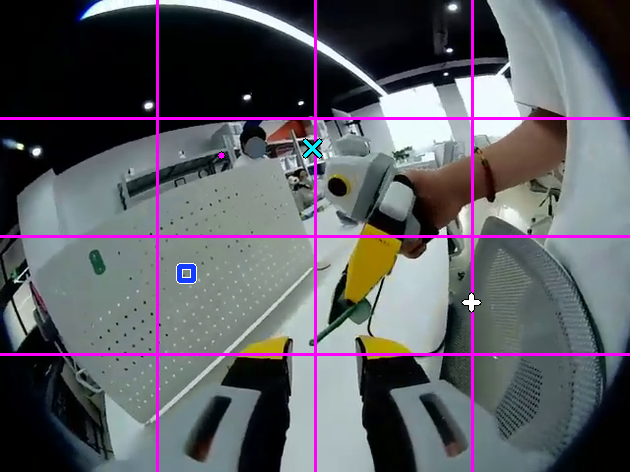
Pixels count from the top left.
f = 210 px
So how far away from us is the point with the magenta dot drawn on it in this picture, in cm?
260.9
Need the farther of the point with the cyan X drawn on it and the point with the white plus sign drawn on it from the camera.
point with the cyan X drawn on it
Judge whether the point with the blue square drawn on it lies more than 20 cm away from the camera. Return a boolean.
True
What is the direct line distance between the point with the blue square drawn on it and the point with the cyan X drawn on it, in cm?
495.0
